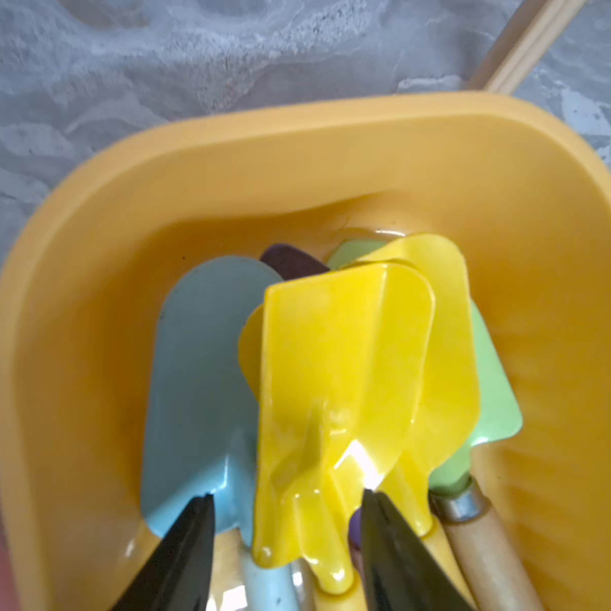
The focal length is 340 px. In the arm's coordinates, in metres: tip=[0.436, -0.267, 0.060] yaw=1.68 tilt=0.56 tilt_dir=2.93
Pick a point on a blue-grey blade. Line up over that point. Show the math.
Blue-grey blade: pixel (201, 381)
Spot straight below the gripper: (265, 451)
Error right in the picture ≈ -0.025 m
Error up in the picture ≈ 0.032 m
Picture right, in the arm's axes = (cos(yaw), sin(yaw)) = (cos(1.68), sin(1.68)) = (-0.109, 0.994)
Picture up, in the arm's axes = (-sin(yaw), cos(yaw)) = (-0.994, -0.109)
Move = error right × picture right + error up × picture up = -0.025 × (-0.109, 0.994) + 0.032 × (-0.994, -0.109) = (-0.029, -0.028) m
Goal = tip + move = (0.436, -0.267) + (-0.029, -0.028) = (0.407, -0.295) m
Distance to move = √((-0.029)² + (-0.028)²) = 0.040 m
Lined up to begin with (within 0.02 m)? 0.040 ≥ 0.02, so no
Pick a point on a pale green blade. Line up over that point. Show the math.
Pale green blade: pixel (496, 401)
Spot straight below the gripper: (265, 451)
Error right in the picture ≈ 0.089 m
Error up in the picture ≈ 0.019 m
Picture right, in the arm's axes = (cos(yaw), sin(yaw)) = (cos(1.68), sin(1.68)) = (-0.109, 0.994)
Picture up, in the arm's axes = (-sin(yaw), cos(yaw)) = (-0.994, -0.109)
Move = error right × picture right + error up × picture up = 0.089 × (-0.109, 0.994) + 0.019 × (-0.994, -0.109) = (-0.029, 0.086) m
Goal = tip + move = (0.436, -0.267) + (-0.029, 0.086) = (0.407, -0.181) m
Distance to move = √((-0.029)² + 0.086²) = 0.091 m
Lined up to begin with (within 0.02 m)? 0.091 ≥ 0.02, so no
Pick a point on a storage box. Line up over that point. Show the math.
Storage box: pixel (576, 296)
Spot straight below the gripper: (265, 451)
Error right in the picture ≈ 0.094 m
Error up in the picture ≈ 0.056 m
Picture right, in the arm's axes = (cos(yaw), sin(yaw)) = (cos(1.68), sin(1.68)) = (-0.109, 0.994)
Picture up, in the arm's axes = (-sin(yaw), cos(yaw)) = (-0.994, -0.109)
Move = error right × picture right + error up × picture up = 0.094 × (-0.109, 0.994) + 0.056 × (-0.994, -0.109) = (-0.066, 0.087) m
Goal = tip + move = (0.436, -0.267) + (-0.066, 0.087) = (0.370, -0.180) m
Distance to move = √((-0.066)² + 0.087²) = 0.109 m
Lined up to begin with (within 0.02 m)? 0.109 ≥ 0.02, so no
